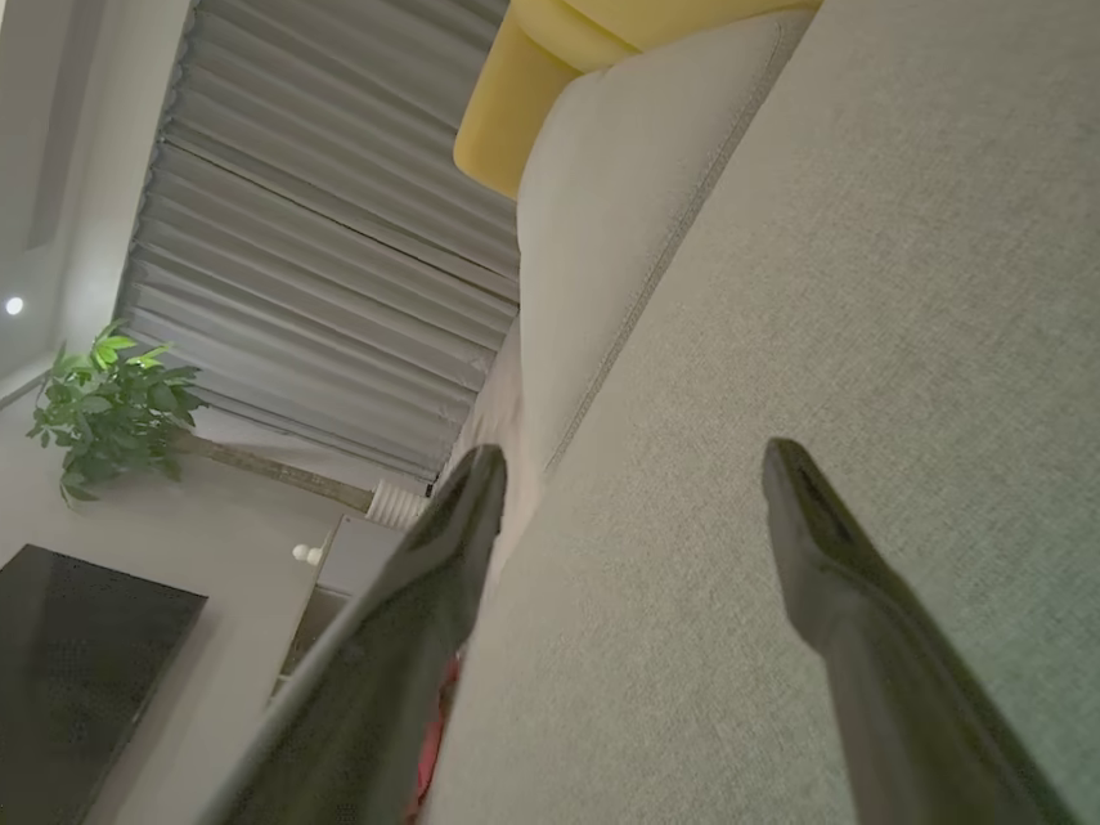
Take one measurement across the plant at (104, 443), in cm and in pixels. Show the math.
Actual size ≈ 80.1 cm
Opposite edges: (83, 501), (141, 347)
Size in the image = √((141 - 83)² + (501 - 347)²) = 165 px
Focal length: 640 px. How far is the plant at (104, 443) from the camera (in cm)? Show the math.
Depth = focal length × actual size / size in the image = 640 × 80.1 / 165 = 310.7 cm
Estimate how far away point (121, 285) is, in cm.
355.3
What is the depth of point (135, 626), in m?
2.463
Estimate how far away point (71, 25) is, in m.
2.750
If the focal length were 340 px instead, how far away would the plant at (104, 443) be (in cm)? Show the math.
Depth = focal length × actual size / size in the image = 340 × 80.1 / 165 = 165.1 cm
